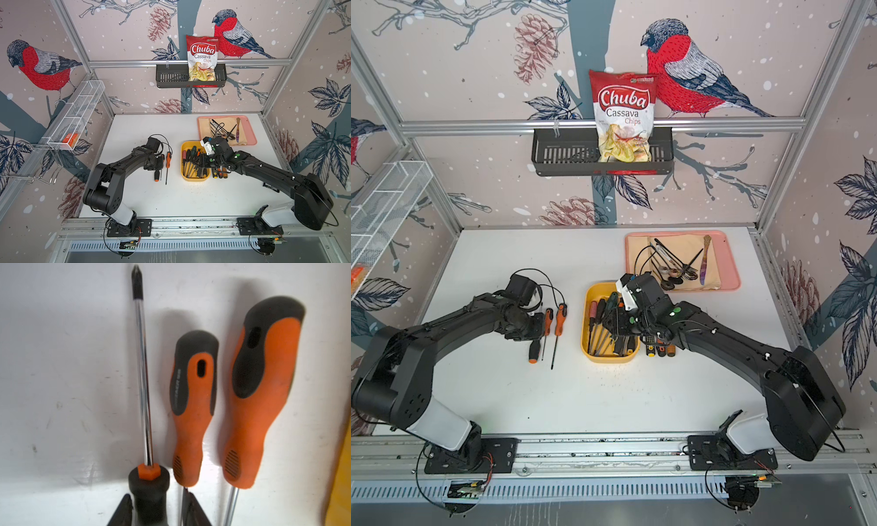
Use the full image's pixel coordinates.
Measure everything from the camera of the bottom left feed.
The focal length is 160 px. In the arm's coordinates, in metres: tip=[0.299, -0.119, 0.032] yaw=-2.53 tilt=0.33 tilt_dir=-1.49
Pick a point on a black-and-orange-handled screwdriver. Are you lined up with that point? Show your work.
Black-and-orange-handled screwdriver: pixel (149, 507)
Going straight down, the gripper lands at: (157, 499)
Error right in the picture ≈ -0.006 m
Error up in the picture ≈ -0.001 m
Picture right, in the arm's axes = (cos(yaw), sin(yaw)) = (cos(-2.53), sin(-2.53)) = (-0.819, -0.574)
Picture up, in the arm's axes = (-sin(yaw), cos(yaw)) = (0.574, -0.819)
Move = error right × picture right + error up × picture up = -0.006 × (-0.819, -0.574) + (-0.001) × (0.574, -0.819) = (0.004, 0.004) m
Goal = tip + move = (0.299, -0.119) + (0.004, 0.004) = (0.303, -0.115) m
Length of the move = √(0.004² + 0.004²) = 0.006 m
Lined up (within 0.02 m)? 0.006 < 0.02, so yes
